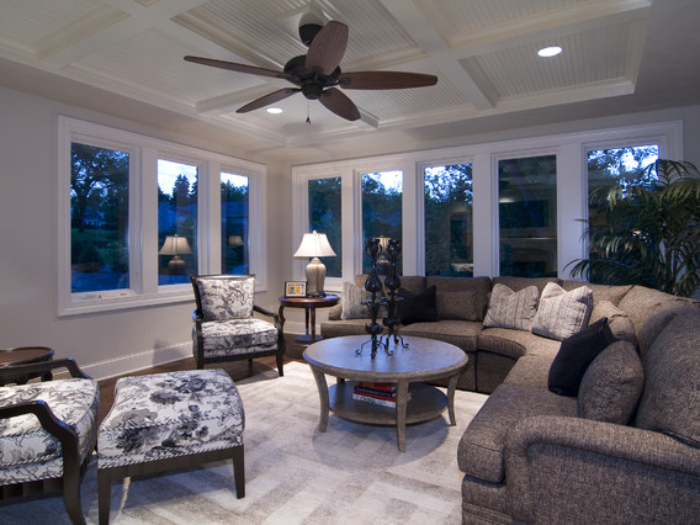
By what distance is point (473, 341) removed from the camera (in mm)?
3624

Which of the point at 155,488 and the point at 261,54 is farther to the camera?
the point at 261,54

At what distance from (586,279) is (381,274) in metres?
2.39

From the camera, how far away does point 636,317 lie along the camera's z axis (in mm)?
2637

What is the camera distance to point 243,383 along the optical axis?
3913 mm

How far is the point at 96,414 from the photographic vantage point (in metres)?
2.26

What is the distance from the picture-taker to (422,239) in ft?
17.3

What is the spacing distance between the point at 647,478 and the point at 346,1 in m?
2.73

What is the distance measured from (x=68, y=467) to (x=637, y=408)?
7.40ft

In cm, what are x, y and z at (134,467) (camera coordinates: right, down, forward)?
(-96, 92, 199)

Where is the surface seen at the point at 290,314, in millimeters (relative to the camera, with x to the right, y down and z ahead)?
(-844, 744, 6267)

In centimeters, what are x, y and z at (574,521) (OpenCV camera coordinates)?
(74, 85, 141)

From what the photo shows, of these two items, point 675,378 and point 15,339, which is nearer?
point 675,378

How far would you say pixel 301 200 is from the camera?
6229mm

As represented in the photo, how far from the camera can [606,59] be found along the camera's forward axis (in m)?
3.21

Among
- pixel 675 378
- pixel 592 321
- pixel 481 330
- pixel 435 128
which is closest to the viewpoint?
pixel 675 378

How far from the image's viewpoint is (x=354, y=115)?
3237 millimetres

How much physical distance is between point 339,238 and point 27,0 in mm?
3986

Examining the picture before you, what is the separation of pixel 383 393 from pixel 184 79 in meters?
2.97

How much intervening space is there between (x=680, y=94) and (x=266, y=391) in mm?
4218

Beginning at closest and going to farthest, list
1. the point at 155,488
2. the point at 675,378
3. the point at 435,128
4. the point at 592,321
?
the point at 675,378
the point at 155,488
the point at 592,321
the point at 435,128

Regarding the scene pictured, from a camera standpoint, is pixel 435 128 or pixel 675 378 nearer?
pixel 675 378

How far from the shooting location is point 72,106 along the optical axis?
397cm
